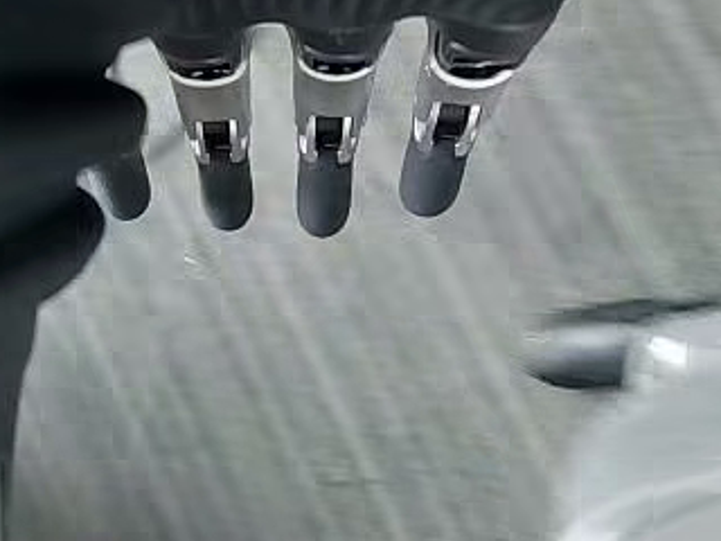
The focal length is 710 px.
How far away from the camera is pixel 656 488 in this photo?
227 mm

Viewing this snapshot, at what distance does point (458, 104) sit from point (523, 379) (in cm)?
51.0

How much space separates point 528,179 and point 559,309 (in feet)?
0.373

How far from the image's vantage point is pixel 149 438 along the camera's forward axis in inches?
30.81

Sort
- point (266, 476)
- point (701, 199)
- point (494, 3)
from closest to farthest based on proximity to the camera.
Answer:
point (494, 3) → point (701, 199) → point (266, 476)

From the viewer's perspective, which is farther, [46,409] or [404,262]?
[46,409]

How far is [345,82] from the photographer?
150 mm

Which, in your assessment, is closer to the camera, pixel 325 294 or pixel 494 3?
pixel 494 3

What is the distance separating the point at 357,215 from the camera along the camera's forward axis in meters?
0.688

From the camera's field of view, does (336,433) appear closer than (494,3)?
No

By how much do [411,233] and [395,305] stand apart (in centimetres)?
6.9

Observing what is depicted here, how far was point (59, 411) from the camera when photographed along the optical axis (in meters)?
0.829

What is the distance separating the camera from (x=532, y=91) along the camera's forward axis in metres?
0.630

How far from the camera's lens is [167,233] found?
76.6 centimetres

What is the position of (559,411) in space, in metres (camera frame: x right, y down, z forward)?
(0.167, 0.121, 0.628)

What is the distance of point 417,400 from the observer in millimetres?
672

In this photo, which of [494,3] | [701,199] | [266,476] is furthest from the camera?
[266,476]

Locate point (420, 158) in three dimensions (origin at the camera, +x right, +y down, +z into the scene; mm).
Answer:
(14, -28, 183)

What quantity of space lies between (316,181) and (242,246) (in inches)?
22.01

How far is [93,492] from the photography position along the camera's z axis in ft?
2.675

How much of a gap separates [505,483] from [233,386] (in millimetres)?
288

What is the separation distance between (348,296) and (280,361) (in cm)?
10.2

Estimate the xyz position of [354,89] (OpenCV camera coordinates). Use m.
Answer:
(-0.002, -0.038, 0.155)
